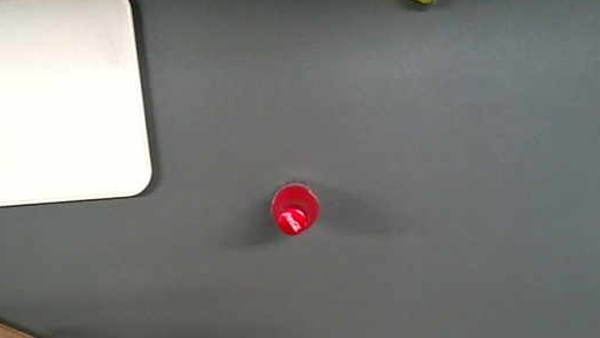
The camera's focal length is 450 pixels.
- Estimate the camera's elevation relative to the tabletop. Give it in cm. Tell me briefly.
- It's 60.4 centimetres up.
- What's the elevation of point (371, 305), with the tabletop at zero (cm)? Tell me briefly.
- It's 0.0 centimetres up.
